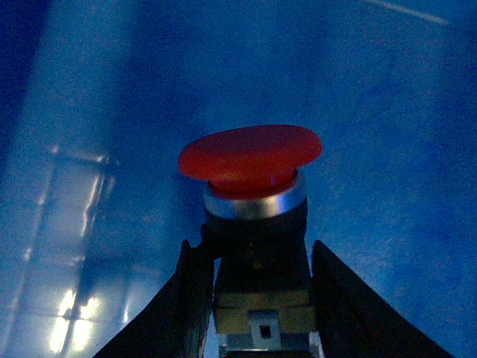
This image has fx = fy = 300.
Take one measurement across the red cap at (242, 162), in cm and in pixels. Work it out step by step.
True span: about 4.1 cm
Endpoints: (179, 170), (320, 153)
Apparent span = sqrt((320 - 179)^2 + (170 - 153)^2) = 142 px
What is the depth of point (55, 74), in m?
0.147
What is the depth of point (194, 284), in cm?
7.4
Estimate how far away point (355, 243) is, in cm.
16.5
